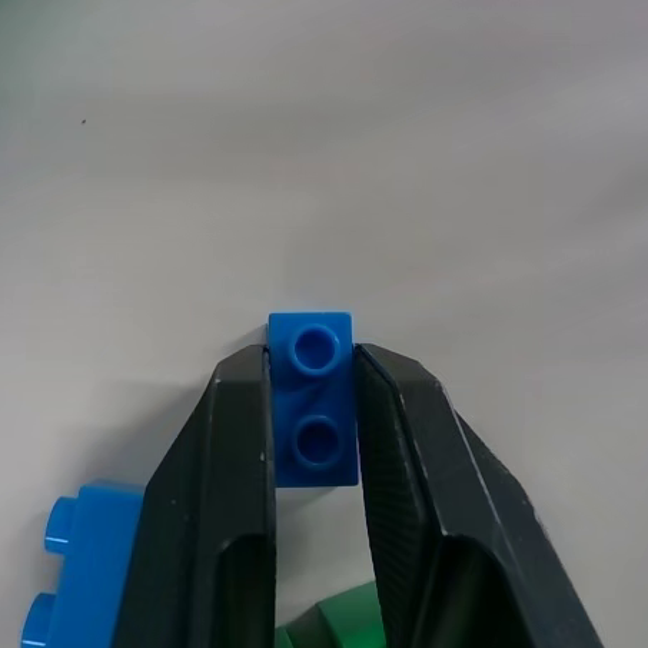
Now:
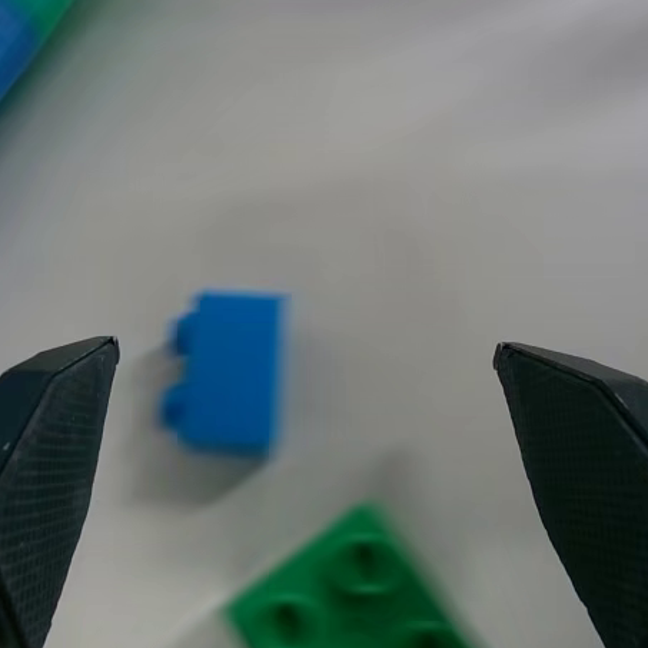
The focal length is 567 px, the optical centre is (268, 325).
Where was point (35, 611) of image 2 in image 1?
on the gripper
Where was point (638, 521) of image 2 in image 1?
on the gripper
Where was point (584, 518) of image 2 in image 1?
on the gripper
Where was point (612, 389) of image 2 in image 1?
on the gripper
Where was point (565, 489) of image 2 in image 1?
on the gripper
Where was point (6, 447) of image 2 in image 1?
on the gripper
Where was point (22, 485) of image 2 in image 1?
on the gripper
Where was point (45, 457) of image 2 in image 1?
on the gripper
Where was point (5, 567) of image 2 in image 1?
on the gripper
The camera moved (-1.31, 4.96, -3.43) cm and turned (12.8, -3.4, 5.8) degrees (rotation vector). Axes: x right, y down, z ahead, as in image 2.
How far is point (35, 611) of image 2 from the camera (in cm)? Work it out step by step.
In image 1: it moves with the camera, so can't triangulate
Depth ≈ 6.7 cm
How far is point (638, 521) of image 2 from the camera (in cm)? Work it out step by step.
In image 1: it moves with the camera, so can't triangulate
Depth ≈ 6.6 cm
